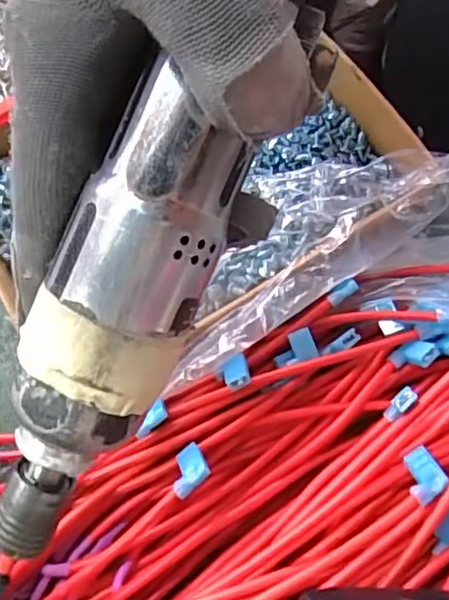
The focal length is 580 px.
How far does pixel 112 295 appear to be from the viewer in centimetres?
14.2

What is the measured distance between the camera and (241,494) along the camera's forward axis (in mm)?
260

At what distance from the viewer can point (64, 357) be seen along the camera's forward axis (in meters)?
0.145

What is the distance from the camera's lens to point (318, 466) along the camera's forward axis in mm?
262

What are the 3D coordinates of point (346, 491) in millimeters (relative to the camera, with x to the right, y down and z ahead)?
(49, 75, 257)

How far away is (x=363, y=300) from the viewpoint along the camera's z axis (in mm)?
273

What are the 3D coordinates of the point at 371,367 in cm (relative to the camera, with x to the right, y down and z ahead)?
(6.4, 2.7, 26.6)

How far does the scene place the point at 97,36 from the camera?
130mm

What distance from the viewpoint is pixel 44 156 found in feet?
0.479

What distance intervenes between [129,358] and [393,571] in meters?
0.155

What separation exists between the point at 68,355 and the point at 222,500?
0.455ft

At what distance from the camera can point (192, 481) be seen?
0.239 m

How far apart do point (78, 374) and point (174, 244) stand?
3.9 centimetres

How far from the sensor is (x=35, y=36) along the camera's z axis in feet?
0.430

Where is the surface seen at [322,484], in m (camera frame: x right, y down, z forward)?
(0.040, 0.073, 0.260)
